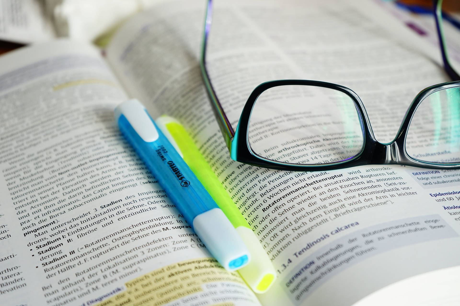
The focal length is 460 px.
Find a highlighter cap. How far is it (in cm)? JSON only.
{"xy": [258, 264], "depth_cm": 19.6}
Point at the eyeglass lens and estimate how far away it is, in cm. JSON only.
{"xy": [305, 125], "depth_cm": 24.0}
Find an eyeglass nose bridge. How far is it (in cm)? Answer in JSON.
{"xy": [387, 153], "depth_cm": 22.3}
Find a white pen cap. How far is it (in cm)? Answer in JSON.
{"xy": [221, 239], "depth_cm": 19.3}
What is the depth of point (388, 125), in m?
0.251
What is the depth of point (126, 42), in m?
0.328
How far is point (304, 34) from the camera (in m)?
0.327
